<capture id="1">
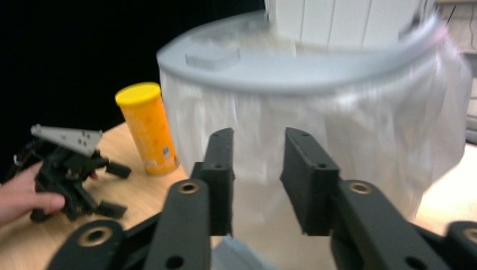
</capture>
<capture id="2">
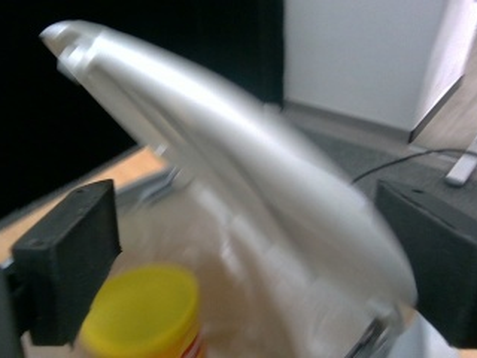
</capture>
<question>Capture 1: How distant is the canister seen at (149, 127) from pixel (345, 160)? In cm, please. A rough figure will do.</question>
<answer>34</answer>
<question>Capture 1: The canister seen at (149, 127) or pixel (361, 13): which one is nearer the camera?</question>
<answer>pixel (361, 13)</answer>
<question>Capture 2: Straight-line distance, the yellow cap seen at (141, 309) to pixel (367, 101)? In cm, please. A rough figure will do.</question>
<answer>174</answer>
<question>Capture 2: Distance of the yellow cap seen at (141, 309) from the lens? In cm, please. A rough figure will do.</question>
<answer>18</answer>
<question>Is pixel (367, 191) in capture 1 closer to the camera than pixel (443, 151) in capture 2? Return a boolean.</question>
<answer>True</answer>
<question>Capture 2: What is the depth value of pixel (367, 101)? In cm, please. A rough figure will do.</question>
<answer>169</answer>
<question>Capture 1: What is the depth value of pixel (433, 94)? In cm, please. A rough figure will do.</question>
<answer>14</answer>
